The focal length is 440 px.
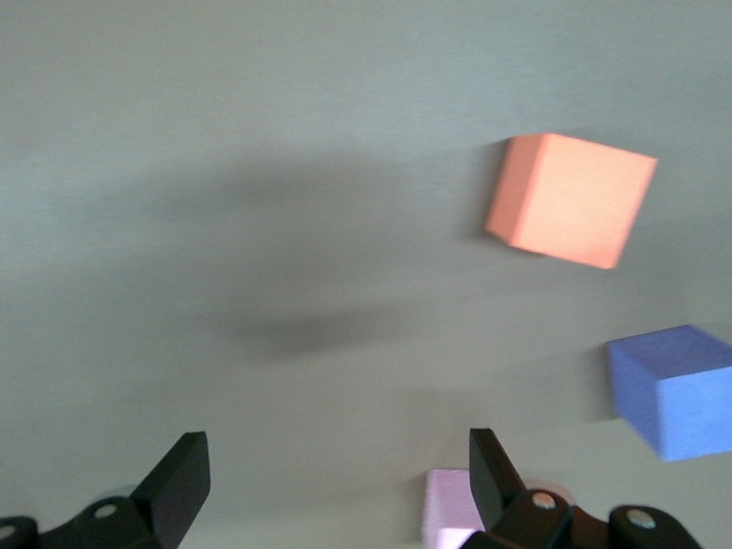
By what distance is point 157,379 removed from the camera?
1.067ft

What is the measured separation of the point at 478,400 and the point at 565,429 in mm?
75

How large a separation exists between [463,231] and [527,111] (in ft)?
0.282

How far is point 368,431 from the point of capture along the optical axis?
1.111ft

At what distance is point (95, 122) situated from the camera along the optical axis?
0.916 feet

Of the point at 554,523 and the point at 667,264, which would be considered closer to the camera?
the point at 554,523

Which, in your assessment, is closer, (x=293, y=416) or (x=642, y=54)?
(x=642, y=54)

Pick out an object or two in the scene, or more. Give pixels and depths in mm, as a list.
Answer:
- orange block (571, 198): 250 mm

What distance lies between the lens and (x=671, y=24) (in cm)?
26.9

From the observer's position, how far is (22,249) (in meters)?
0.299

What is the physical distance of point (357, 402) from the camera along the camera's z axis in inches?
13.07

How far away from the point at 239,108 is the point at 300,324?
0.489 ft

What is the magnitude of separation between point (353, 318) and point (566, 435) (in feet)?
0.628

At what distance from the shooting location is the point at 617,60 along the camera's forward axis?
27.4 centimetres

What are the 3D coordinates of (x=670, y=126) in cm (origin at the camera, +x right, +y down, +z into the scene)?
(19.6, -9.7, 28.5)

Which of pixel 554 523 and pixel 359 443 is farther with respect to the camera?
pixel 359 443

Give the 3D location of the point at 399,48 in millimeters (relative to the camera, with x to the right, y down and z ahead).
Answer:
(19, -140, 270)

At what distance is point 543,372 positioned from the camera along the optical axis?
1.077 feet
